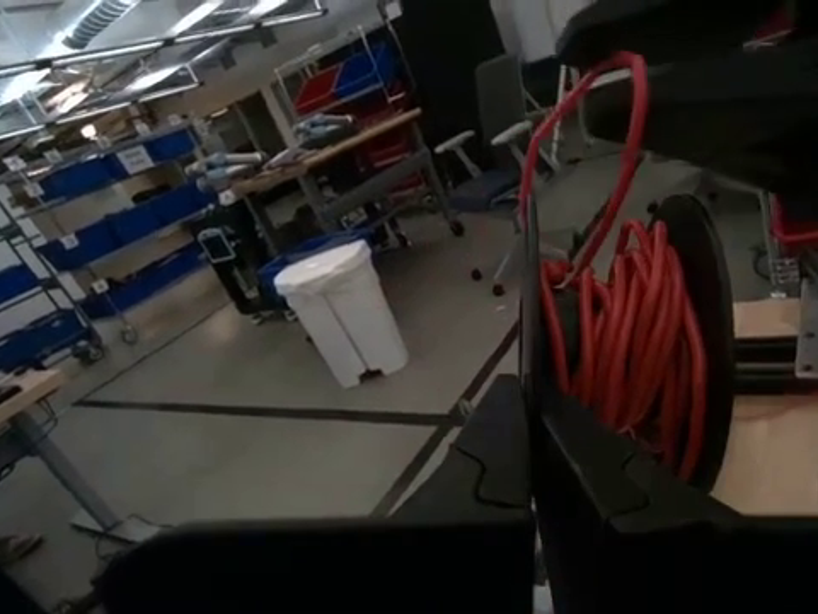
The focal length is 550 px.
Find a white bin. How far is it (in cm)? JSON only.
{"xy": [331, 287], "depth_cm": 241.4}
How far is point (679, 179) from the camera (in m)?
3.450
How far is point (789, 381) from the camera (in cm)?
51.8
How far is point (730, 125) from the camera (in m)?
0.109
